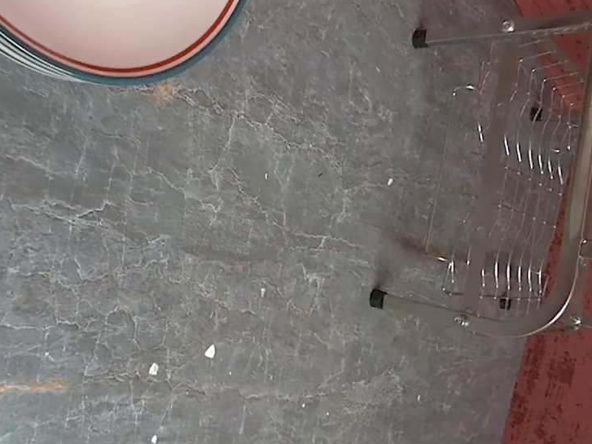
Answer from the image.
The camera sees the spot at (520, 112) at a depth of 75.5 centimetres.
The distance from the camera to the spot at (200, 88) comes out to 34.0 centimetres.
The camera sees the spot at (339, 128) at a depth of 46.4 centimetres.
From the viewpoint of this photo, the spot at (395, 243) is 56.0 centimetres away.
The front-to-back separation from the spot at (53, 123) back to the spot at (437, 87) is 32.1 centimetres.
